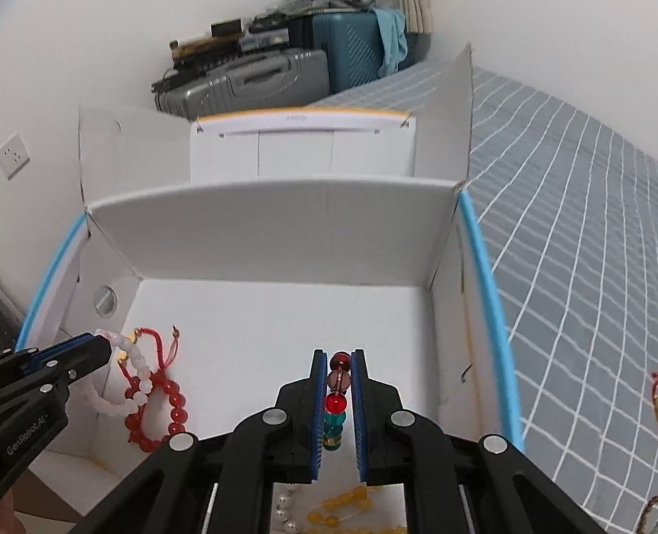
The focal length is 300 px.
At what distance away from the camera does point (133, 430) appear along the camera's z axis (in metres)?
0.194

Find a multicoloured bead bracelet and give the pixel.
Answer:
(337, 402)

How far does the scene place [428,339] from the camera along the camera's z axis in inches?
9.39

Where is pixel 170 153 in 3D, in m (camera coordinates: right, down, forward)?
(-0.227, -0.165, 0.363)

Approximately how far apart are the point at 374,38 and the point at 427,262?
864mm

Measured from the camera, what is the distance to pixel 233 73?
22.17 inches

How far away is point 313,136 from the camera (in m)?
0.396

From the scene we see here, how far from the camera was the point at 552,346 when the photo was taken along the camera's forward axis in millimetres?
224

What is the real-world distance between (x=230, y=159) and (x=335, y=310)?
11.49 inches

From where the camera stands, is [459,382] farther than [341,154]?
No

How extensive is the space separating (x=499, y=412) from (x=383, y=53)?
102.3 centimetres

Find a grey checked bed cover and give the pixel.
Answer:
(601, 262)

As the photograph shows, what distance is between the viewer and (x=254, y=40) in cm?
61.9

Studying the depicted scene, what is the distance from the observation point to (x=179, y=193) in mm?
207

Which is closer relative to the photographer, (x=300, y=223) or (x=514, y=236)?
(x=300, y=223)

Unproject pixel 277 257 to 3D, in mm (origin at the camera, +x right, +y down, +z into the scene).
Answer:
(-45, -8, 259)

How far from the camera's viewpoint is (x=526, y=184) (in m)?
0.427

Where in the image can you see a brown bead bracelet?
(654, 519)

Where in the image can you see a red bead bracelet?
[159, 417]

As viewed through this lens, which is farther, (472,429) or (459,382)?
(459,382)

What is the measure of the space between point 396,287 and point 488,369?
15.8cm
